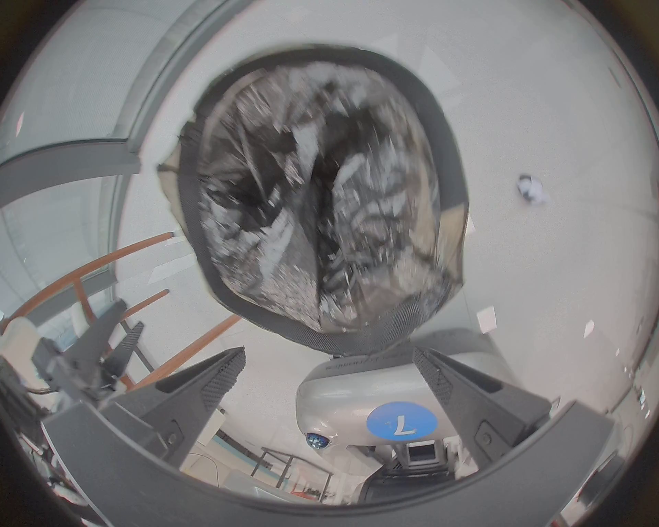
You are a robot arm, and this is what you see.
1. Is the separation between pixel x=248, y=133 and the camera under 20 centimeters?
Yes
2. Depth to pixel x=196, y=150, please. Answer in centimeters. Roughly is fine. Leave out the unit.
13
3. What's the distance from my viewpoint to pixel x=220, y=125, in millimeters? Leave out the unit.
122
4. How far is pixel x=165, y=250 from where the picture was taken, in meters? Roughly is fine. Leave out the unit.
0.59
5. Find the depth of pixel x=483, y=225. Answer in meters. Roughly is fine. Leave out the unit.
0.28
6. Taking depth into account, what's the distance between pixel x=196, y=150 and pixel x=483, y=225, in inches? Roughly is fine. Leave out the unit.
18
